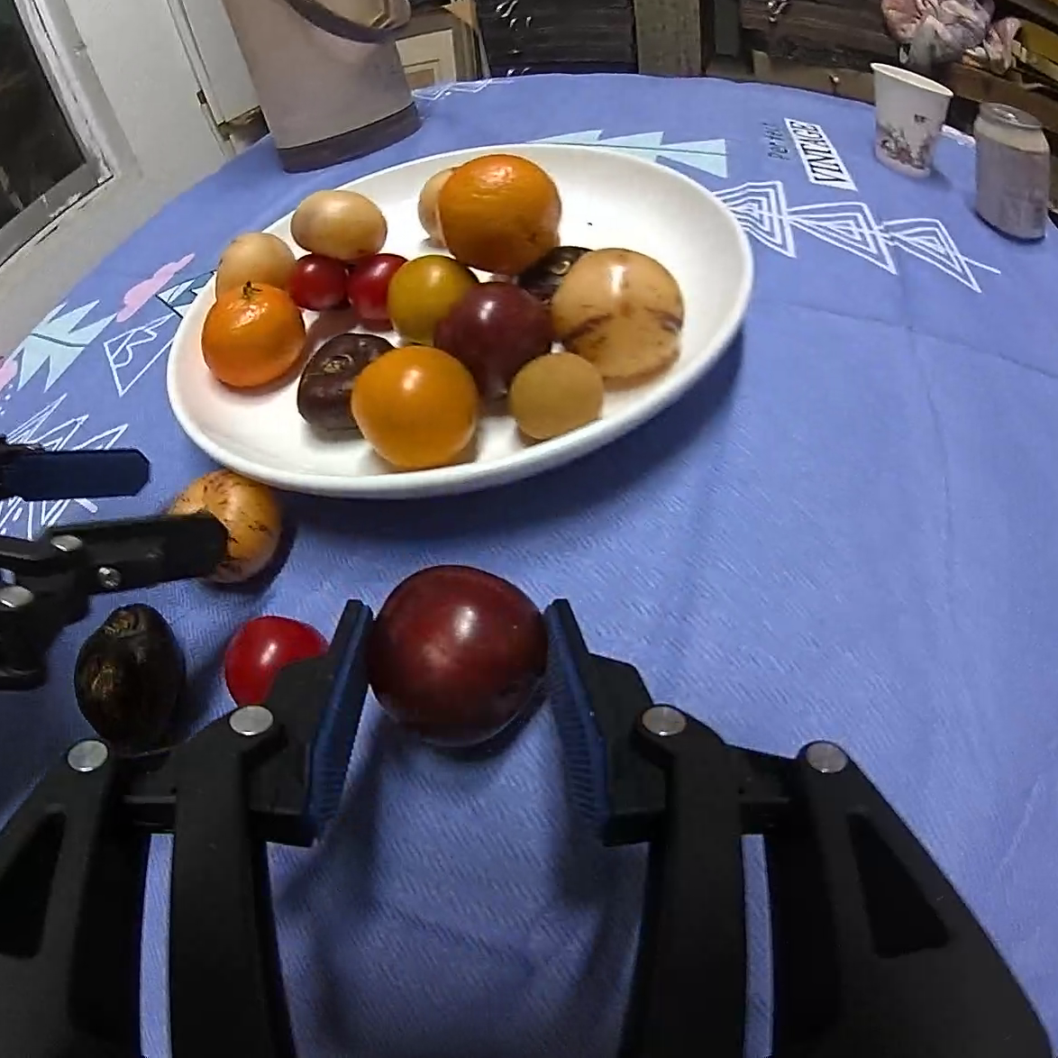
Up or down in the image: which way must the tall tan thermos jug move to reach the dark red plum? down
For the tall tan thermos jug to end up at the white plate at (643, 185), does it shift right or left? right
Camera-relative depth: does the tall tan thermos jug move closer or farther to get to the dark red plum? closer
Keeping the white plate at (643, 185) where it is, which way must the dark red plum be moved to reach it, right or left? right
